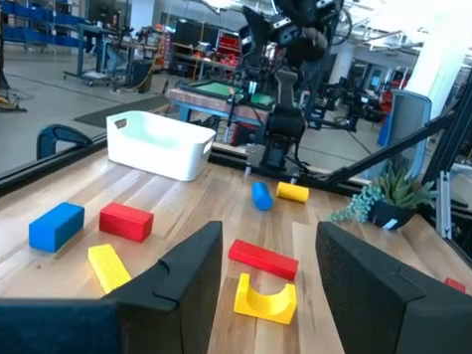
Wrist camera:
Left/right offset of the yellow bar at column 109, row 268 with respect to the end effector, in centimetres? A rough figure will do. Return JSON. Count right as positive.
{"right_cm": -15}

Homework: in the wrist camera image, how far above or below the gripper axis is the red block at column 248, row 254, in centimetres? A rough figure will do. Return JSON. Positive means down.
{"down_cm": 18}

How far does the blue cube at column 59, row 224 sit from the gripper fingertips, in centimetres? A rough figure will do. Return JSON.
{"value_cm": 34}

How far off are the gripper fingertips from the yellow arch at column 273, row 307, in centimetres? A rough figure will do. Return JSON.
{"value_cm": 26}

Along the direction of approach, how far does the yellow bar at column 109, row 268 lie ahead of the tips, in centimetres? A rough figure will do. Return JSON.
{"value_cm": 19}

What's the image-vertical offset of the yellow bar at column 109, row 268 from the gripper's line in the wrist camera, in centimetres? A rough figure will do. Return JSON. Use signs: + is down.
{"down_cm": 14}

